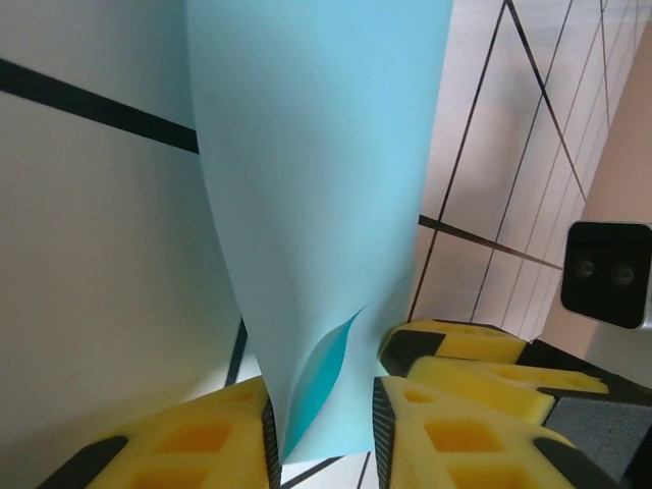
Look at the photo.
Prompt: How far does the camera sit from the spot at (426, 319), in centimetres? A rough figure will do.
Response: approx. 19 cm

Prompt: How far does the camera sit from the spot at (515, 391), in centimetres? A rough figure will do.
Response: approx. 11 cm

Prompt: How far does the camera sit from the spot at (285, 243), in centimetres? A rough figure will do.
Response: approx. 10 cm

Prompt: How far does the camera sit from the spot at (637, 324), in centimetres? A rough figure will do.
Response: approx. 15 cm

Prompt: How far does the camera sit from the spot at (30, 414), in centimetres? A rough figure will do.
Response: approx. 7 cm

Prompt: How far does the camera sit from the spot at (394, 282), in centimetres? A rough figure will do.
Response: approx. 15 cm

